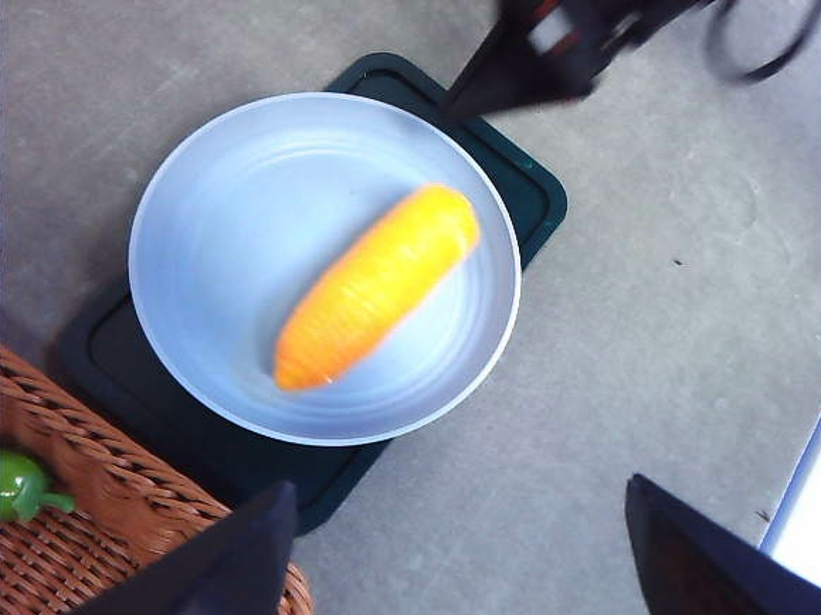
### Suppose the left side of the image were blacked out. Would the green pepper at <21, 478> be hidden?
yes

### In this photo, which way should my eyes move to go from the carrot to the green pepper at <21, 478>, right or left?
left

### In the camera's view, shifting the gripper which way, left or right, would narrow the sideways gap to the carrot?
left

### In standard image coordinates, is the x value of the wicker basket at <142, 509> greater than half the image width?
no

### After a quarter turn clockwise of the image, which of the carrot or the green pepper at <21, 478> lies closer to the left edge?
the green pepper

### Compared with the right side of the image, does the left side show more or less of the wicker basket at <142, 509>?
more

